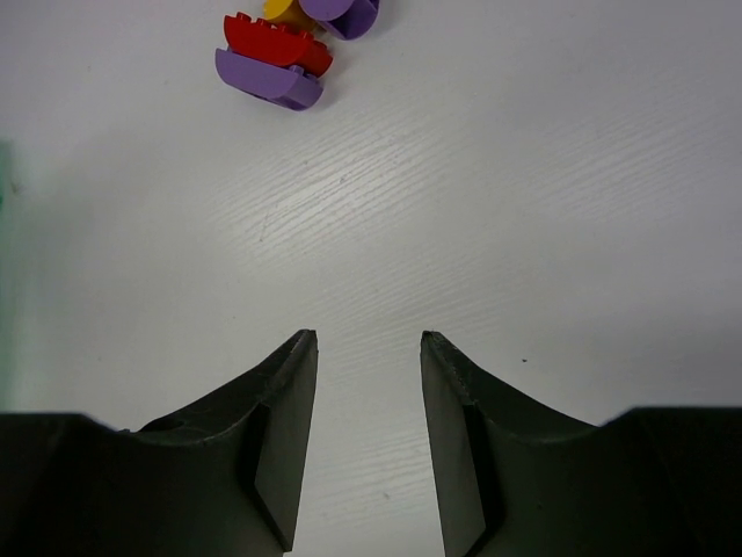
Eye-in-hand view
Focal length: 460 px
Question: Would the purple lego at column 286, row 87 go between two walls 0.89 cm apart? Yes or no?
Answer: No.

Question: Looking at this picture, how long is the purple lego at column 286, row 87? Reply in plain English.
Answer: In real life, the purple lego at column 286, row 87 is about 6.7 cm long.

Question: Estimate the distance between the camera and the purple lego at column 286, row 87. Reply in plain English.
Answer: The purple lego at column 286, row 87 appears at a camera distance of 26.7 cm.

